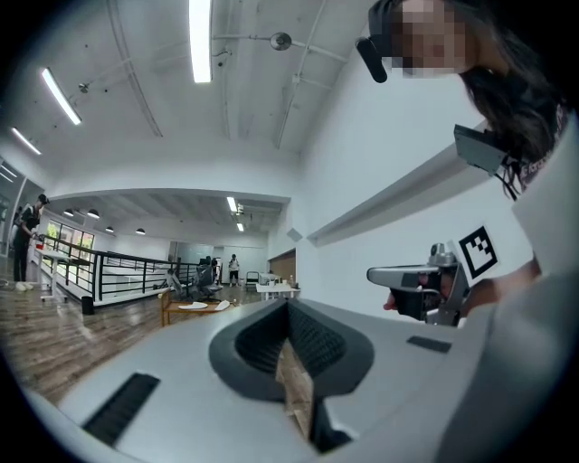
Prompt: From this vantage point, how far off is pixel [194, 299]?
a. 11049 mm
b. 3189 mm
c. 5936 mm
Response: b

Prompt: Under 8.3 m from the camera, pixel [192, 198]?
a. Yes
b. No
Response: a

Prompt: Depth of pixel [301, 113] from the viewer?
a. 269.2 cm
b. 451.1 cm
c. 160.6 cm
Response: c

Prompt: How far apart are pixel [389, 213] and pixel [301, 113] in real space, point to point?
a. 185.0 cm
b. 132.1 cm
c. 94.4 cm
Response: a

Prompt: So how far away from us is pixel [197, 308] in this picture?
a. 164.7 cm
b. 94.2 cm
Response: b

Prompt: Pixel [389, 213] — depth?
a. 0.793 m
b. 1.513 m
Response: a

